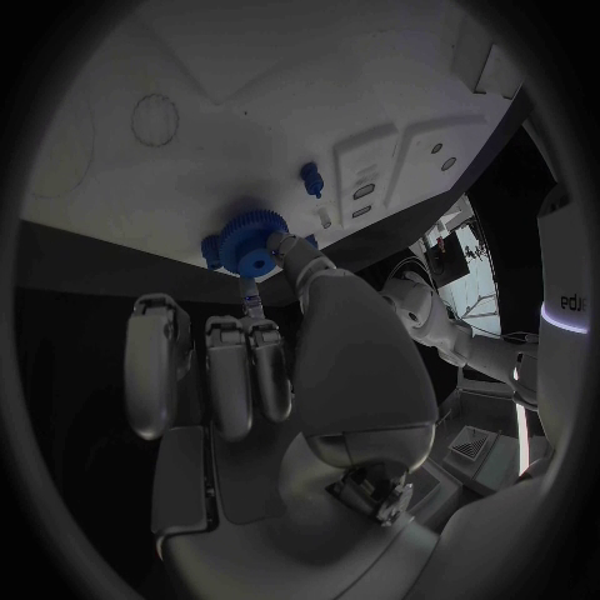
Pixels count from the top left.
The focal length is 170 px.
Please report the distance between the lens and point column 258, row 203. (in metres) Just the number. 0.125
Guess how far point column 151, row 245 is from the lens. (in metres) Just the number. 0.106
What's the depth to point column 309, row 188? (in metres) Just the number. 0.111
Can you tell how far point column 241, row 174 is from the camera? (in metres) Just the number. 0.094
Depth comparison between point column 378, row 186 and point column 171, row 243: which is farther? point column 378, row 186
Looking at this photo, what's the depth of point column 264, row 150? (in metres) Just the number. 0.085
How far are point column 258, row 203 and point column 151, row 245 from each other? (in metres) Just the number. 0.093
